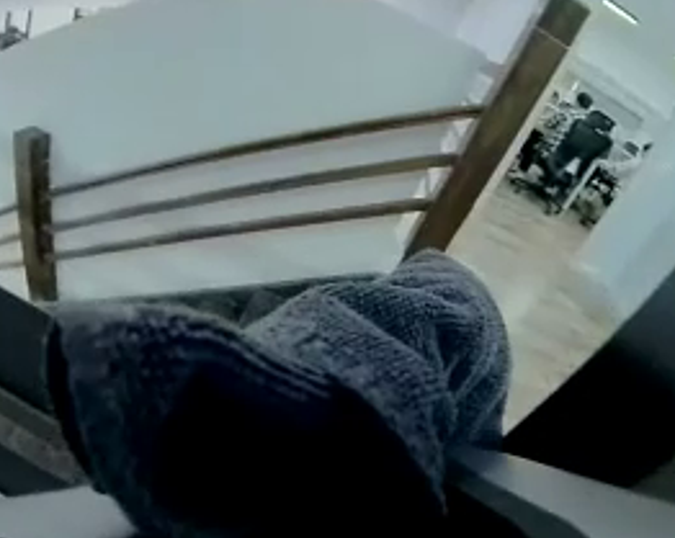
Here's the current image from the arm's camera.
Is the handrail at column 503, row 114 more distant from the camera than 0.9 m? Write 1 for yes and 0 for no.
1
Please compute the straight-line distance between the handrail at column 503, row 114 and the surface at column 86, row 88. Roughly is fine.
Roughly 1.8 m.
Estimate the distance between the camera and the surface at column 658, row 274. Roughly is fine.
Roughly 2.1 m.
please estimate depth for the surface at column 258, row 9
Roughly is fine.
Roughly 1.3 m.
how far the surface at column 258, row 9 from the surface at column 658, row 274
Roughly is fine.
Roughly 2.7 m.
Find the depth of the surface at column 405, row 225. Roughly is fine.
Roughly 1.6 m.
